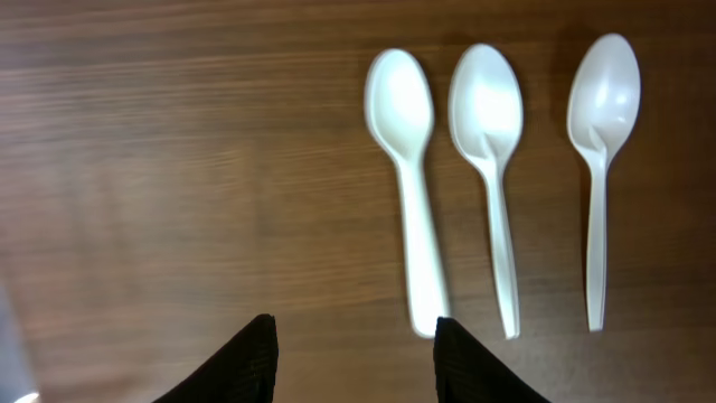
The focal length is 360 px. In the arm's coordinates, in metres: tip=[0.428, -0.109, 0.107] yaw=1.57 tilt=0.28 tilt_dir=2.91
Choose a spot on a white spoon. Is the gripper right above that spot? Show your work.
White spoon: pixel (486, 99)
Going straight down, the gripper lands at: (341, 231)
Offset right in the image: about 0.073 m
Offset up in the image: about 0.073 m
Image right, in the arm's axes = (cos(yaw), sin(yaw)) = (cos(1.57), sin(1.57)) = (0.001, 1.000)
Image up, in the arm's axes = (-sin(yaw), cos(yaw)) = (-1.000, 0.001)
Move = offset right * image right + offset up * image up = 0.073 * (0.001, 1.000) + 0.073 * (-1.000, 0.001) = (-0.073, 0.073) m
New position = tip + move = (0.428, -0.109) + (-0.073, 0.073) = (0.355, -0.036) m
Distance to move = sqrt((-0.073)^2 + 0.073^2) = 0.103 m
Lined up (within 0.02 m)? 0.103 >= 0.02, so no
